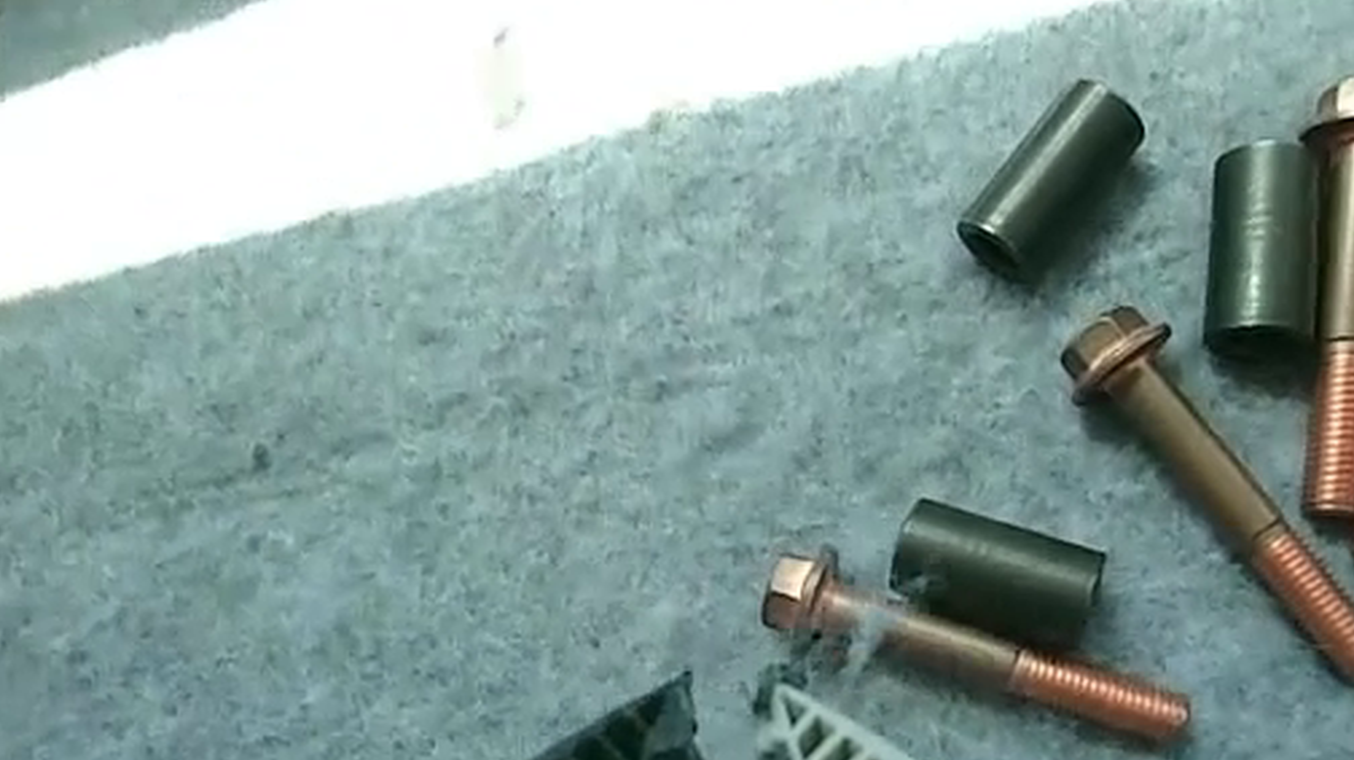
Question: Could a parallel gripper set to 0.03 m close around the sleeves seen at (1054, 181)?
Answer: yes

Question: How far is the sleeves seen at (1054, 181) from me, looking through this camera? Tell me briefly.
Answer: 0.218 m, roughly.

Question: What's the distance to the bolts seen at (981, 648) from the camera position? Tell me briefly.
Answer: About 0.211 m from the camera.

